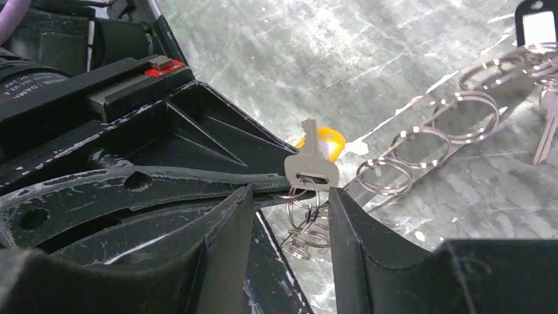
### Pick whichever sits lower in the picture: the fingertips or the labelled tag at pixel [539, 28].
The fingertips

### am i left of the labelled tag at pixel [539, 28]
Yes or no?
Yes

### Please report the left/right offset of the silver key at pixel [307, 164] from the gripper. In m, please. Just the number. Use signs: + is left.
-0.007

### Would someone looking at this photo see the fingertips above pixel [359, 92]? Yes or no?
No

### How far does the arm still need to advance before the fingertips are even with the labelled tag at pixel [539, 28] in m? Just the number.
0.097

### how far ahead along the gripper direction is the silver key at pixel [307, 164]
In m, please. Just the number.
0.014

